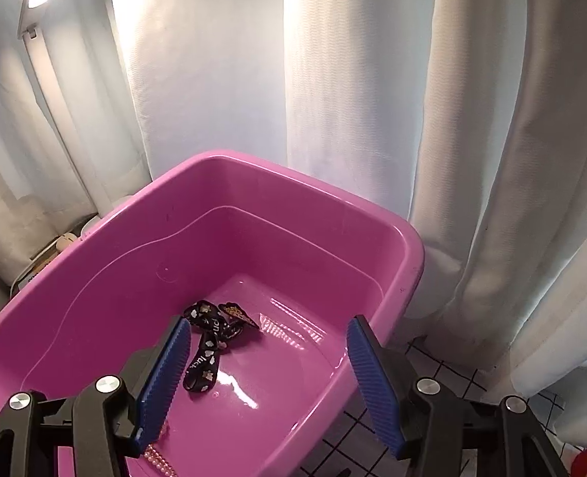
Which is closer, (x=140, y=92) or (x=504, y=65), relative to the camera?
(x=504, y=65)

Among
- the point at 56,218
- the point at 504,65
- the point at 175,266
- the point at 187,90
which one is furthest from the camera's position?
the point at 56,218

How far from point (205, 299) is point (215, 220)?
113mm

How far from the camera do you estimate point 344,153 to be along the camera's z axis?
243 mm

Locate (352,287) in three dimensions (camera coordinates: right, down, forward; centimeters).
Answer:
(5.8, 4.7, 30.1)

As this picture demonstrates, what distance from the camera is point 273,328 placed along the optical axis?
14.85 inches

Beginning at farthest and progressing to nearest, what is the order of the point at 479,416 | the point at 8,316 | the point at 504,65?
the point at 8,316 > the point at 504,65 > the point at 479,416

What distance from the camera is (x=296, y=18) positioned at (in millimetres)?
193

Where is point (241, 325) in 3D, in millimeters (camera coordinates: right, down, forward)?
(-61, 102, 359)

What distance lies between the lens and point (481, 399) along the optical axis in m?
0.296

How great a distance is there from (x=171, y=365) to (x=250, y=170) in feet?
0.786

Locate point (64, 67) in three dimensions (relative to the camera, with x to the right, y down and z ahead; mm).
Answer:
(-339, -265, 333)

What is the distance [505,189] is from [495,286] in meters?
0.091

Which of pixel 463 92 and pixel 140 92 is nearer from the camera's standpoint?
pixel 463 92

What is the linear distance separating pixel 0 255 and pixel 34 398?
559 millimetres

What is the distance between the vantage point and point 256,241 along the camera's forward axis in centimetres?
36.3

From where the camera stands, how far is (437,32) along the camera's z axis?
13.4 cm

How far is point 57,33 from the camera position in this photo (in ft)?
0.961

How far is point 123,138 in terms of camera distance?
510 millimetres

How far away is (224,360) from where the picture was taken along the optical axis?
0.349m

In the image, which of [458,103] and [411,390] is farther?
[458,103]

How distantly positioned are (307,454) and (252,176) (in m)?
0.247

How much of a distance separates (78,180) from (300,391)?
0.495 m
